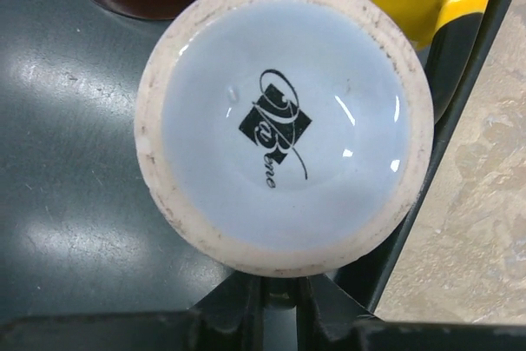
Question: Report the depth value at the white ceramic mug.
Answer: Estimated at 8.0 cm.

